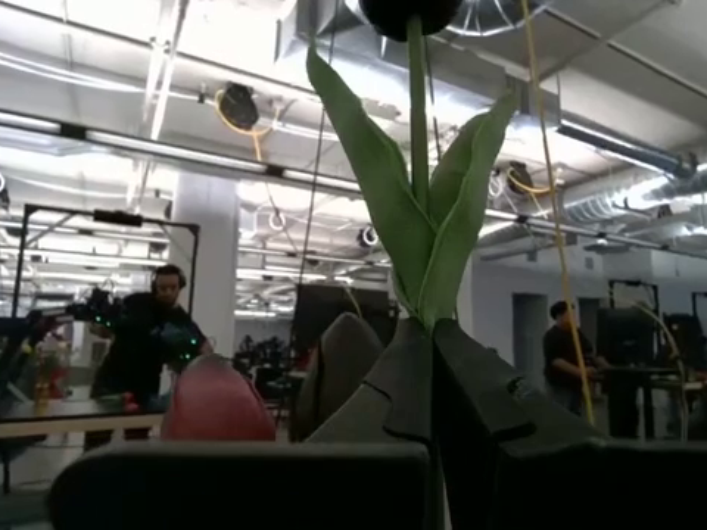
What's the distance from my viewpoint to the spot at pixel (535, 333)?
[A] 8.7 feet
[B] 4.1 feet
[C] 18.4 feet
[C]

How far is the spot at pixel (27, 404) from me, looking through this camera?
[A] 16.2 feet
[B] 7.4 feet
[B]

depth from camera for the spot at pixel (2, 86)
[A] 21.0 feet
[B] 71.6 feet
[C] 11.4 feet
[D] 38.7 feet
[C]

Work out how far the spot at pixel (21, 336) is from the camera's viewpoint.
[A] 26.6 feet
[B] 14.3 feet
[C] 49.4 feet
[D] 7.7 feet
[D]

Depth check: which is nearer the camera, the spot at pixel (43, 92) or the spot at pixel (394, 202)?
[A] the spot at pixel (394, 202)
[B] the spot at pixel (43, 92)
[A]

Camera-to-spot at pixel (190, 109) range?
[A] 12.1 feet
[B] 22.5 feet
[A]

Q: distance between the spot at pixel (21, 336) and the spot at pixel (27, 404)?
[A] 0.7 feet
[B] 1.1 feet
[B]

